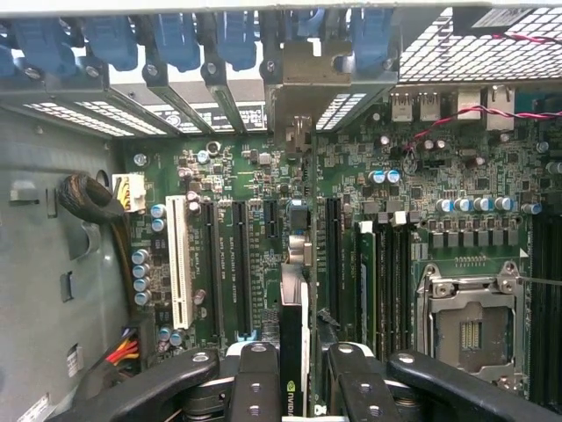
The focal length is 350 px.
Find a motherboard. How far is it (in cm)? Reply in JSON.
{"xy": [420, 224], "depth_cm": 23.4}
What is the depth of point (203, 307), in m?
0.234
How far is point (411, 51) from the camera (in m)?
0.147
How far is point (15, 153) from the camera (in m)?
0.140
